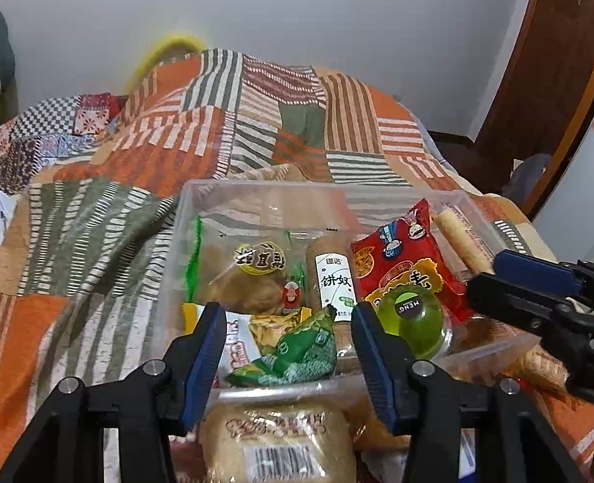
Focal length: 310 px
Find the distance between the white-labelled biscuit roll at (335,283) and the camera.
approximately 21.0 cm
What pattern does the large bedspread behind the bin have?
A patchwork of stripes.
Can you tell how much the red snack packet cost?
No, I can't tell its price.
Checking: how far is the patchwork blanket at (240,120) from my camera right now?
approximately 46.6 cm
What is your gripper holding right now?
Nothing that I can see.
